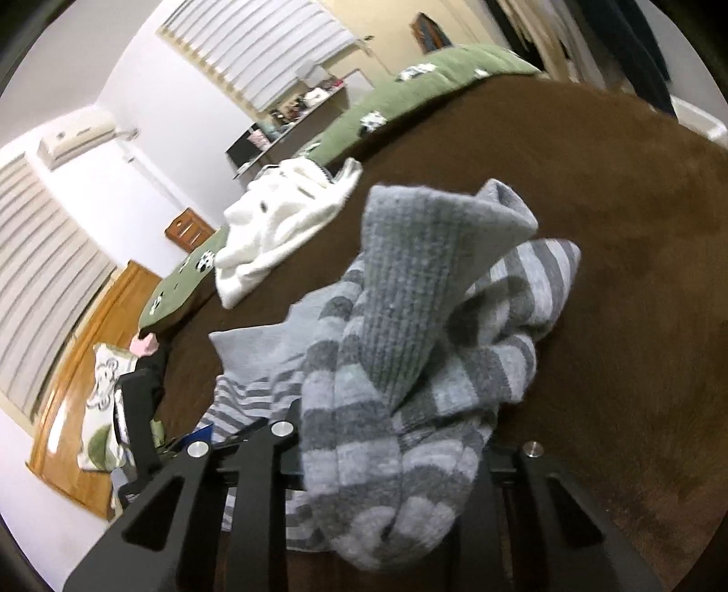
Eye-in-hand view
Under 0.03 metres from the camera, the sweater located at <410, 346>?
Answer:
No
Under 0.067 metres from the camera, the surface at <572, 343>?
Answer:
No
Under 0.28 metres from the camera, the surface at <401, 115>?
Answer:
No
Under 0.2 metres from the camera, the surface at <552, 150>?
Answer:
No
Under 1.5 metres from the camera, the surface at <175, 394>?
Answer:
Yes
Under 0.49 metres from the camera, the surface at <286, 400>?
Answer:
Yes
